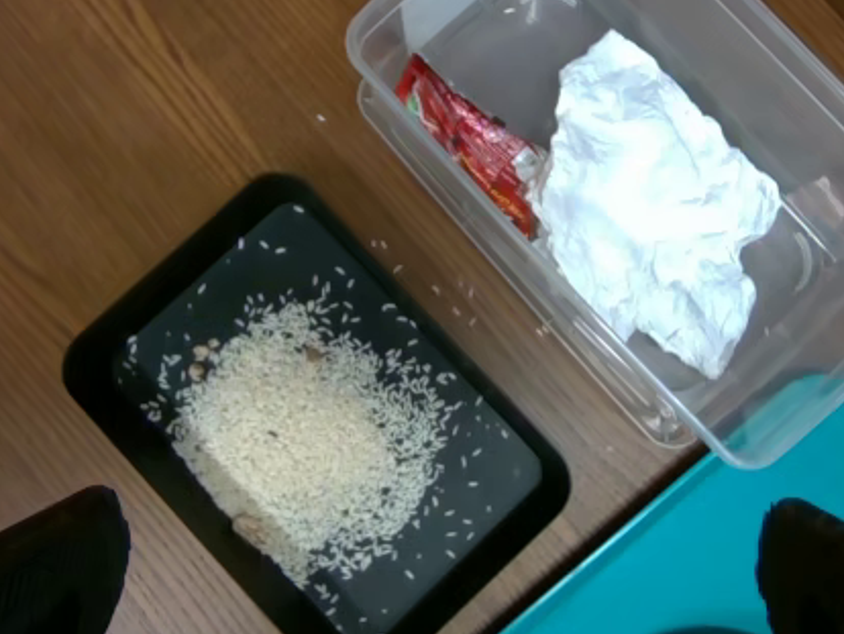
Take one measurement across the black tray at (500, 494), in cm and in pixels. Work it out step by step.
Actual span ≈ 28.7 cm
Opposite edges: (161, 265), (469, 596)
Apparent span = √((469 - 161)² + (596 - 265)²) = 452 px
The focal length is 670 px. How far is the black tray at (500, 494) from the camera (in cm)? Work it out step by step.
Depth = focal length · actual span / apparent span = 670 · 28.7 / 452 = 42.5 cm
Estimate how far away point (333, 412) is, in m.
0.43
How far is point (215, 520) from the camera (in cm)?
41.7
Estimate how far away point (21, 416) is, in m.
0.42
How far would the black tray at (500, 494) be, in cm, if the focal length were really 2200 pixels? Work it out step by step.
Depth = focal length · actual span / apparent span = 2200 · 28.7 / 452 = 139.7 cm
